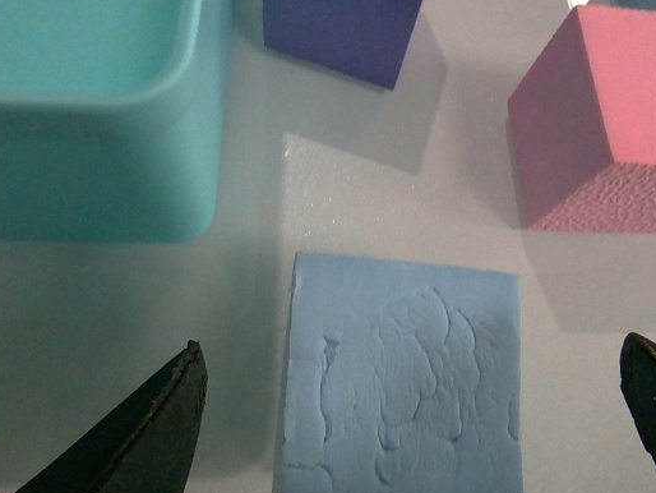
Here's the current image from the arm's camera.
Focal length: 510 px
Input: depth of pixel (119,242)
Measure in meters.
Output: Depth: 0.186 meters.
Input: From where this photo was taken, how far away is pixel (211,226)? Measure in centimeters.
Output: The depth is 19.5 centimeters.
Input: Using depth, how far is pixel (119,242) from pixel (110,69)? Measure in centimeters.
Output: roughly 7.7 centimeters
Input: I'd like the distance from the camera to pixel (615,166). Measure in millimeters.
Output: 149 millimeters or so.
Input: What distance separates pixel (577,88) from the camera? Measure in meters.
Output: Maybe 0.166 meters.
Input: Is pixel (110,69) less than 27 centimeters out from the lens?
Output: Yep.
